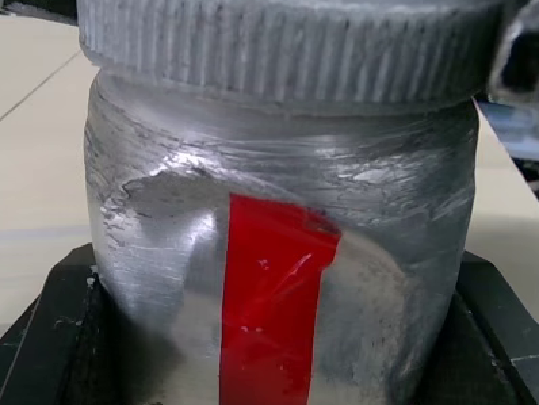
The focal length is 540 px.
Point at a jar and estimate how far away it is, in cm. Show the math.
Position in the image: (281, 328)
Edge pixels: (92, 234), (465, 234)
Span in the image = 465 − 92 = 373 px
Real span ≈ 4.6 cm
Depth = focal length × real span ÷ span in the image = 540 × 4.6 ÷ 373 = 6.7 cm
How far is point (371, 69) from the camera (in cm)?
5.1
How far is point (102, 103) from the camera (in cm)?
6.3
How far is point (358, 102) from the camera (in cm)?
5.2
